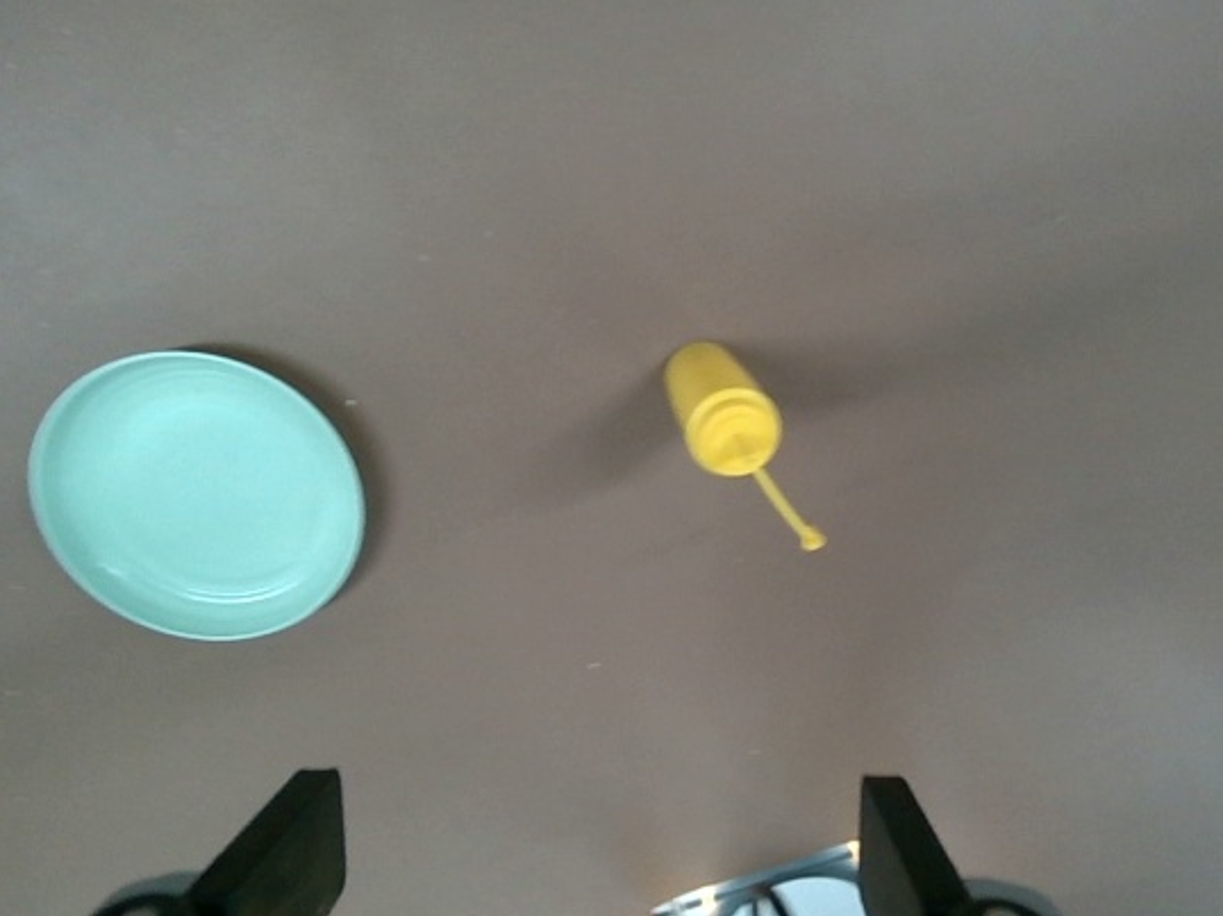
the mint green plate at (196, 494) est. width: 20 centimetres.
